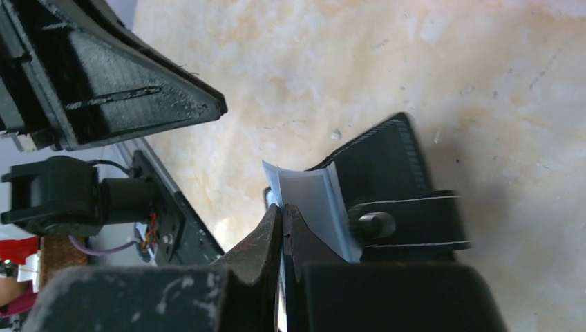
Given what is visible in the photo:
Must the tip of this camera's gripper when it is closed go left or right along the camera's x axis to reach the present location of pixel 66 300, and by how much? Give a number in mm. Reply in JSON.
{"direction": "left", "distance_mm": 20}

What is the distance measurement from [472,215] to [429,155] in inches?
1.48

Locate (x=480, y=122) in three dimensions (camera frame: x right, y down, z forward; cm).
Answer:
(9.3, -2.2, 14.7)

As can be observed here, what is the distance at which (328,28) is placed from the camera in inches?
8.51

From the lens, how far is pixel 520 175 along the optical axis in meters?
0.135

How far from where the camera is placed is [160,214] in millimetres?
402

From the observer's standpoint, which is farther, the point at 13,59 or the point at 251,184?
the point at 251,184

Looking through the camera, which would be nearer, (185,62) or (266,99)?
(266,99)

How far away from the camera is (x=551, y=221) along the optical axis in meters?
0.127

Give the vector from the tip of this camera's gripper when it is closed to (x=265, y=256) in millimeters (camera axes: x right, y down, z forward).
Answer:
(-4, 4, -66)

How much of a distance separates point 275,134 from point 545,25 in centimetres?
18.1

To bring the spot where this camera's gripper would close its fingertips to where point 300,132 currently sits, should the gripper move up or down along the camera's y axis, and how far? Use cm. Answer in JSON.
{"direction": "up", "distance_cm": 4.8}

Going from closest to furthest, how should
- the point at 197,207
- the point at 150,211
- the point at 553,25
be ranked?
the point at 553,25 → the point at 197,207 → the point at 150,211

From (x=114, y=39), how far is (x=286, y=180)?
0.122 metres

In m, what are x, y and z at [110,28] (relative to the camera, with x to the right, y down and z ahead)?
(-0.106, -0.081, 0.171)

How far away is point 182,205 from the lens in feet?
1.224

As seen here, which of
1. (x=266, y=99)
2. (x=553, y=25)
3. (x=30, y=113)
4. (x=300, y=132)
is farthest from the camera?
(x=266, y=99)

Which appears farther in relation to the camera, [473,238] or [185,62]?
[185,62]

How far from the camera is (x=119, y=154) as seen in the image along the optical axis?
0.560m

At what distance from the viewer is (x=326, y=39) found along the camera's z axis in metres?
0.217

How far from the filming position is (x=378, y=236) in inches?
5.67

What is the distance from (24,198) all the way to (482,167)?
0.414 m

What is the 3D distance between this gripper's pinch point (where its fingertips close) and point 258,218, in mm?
128

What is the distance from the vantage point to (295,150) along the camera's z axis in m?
0.238

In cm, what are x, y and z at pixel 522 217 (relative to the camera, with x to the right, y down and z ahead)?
(10.4, 2.2, 13.4)

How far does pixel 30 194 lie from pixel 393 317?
40.7 cm

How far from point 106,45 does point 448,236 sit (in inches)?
7.48
